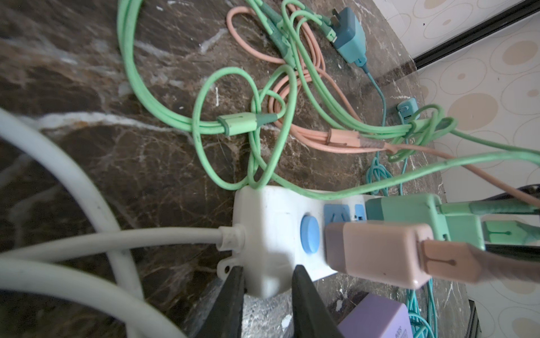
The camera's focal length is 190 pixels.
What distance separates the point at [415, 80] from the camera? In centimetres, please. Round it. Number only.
57
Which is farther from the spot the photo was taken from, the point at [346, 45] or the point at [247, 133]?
point at [346, 45]
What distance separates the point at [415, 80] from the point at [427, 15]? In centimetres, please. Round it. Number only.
15
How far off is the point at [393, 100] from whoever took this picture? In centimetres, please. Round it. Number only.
38
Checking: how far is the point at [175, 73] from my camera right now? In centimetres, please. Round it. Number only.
11
